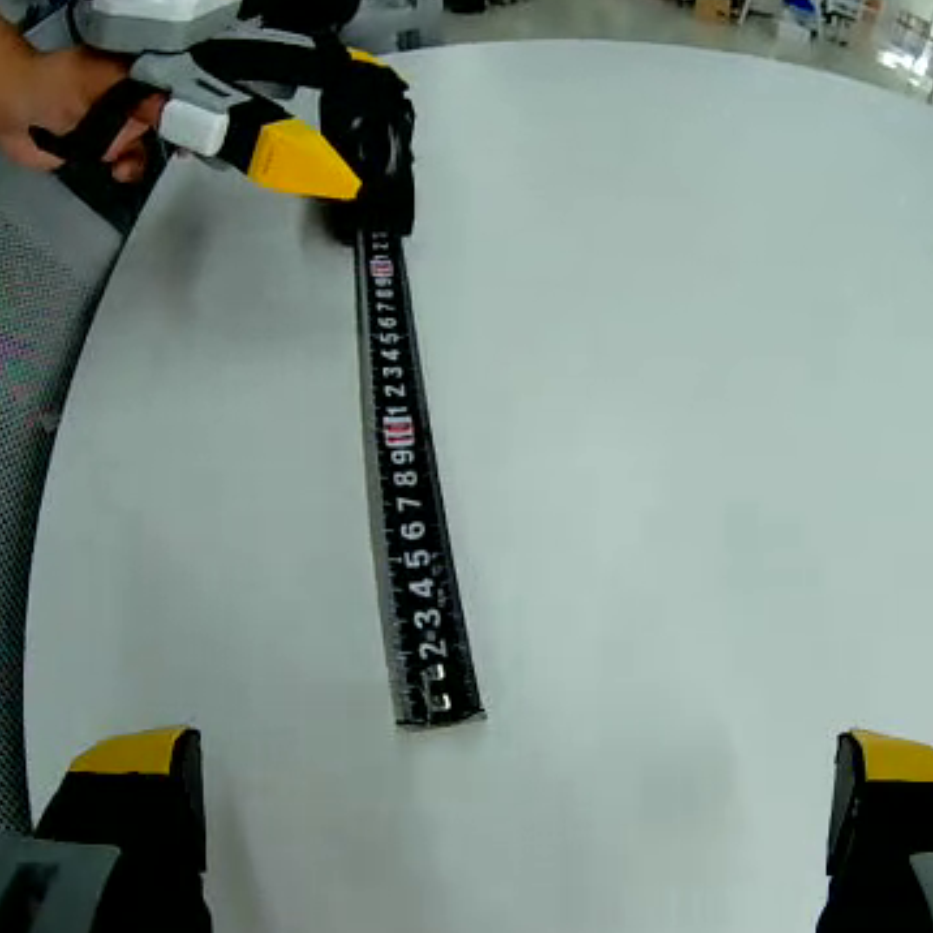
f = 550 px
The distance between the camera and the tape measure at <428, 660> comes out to 0.15 meters.
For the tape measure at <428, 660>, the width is 0.02 meters.
